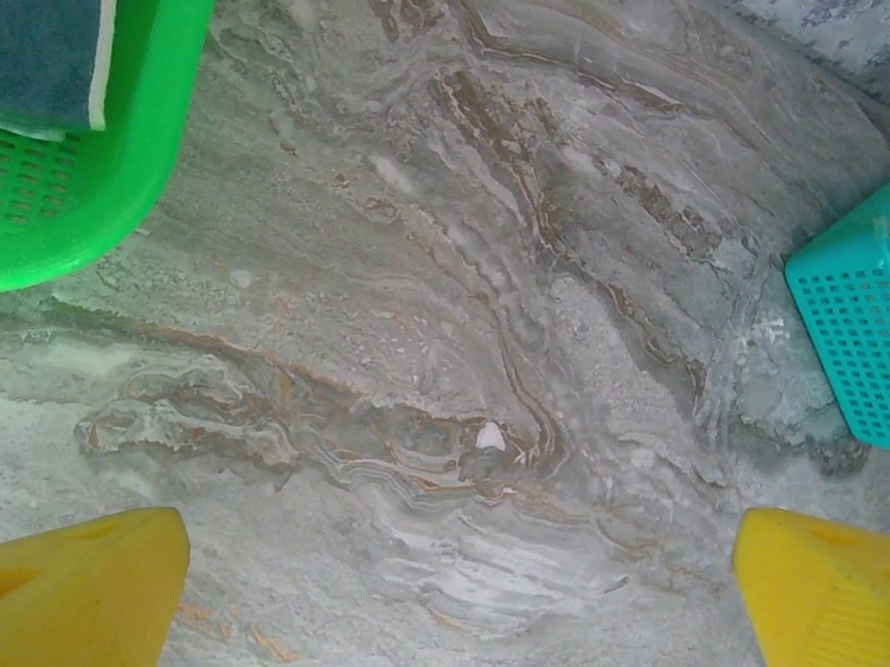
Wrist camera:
Q: To reach the towel located at (53, 40), which vertical direction in the picture must the green basket located at (53, 200) travel?
A) down
B) up
A: B) up
Q: Tell me if the gripper is on the right or left side of the towel located at (53, 40) as shown in the photo.
A) right
B) left
A: A) right
Q: Seen in this image, does the green basket located at (53, 200) lie left or right of the gripper?
A) right
B) left
A: B) left
